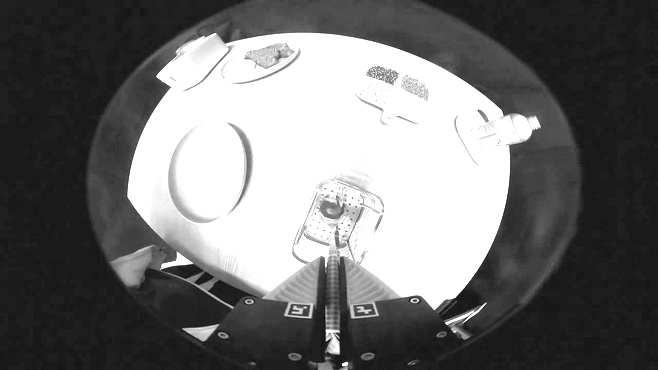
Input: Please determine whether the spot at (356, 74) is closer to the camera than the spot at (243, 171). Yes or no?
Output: no
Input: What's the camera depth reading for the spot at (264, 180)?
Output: approx. 255 mm
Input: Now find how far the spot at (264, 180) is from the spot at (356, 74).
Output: approx. 297 mm
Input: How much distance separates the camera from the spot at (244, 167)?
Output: approx. 230 mm
